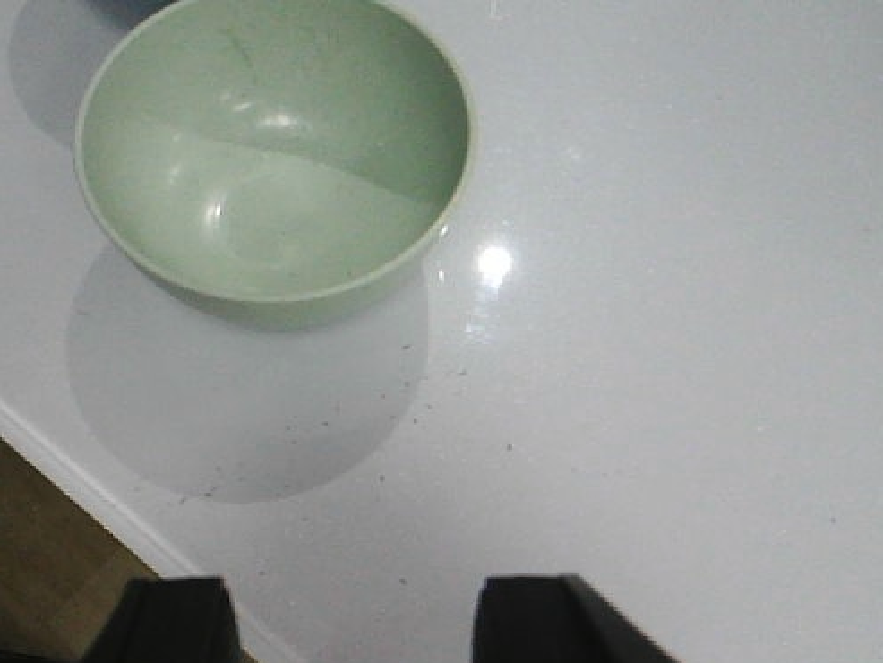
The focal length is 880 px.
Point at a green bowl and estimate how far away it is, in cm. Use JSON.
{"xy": [273, 147], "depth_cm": 35.2}
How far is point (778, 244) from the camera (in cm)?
34.8
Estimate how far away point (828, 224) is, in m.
0.35
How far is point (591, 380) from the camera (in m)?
0.33
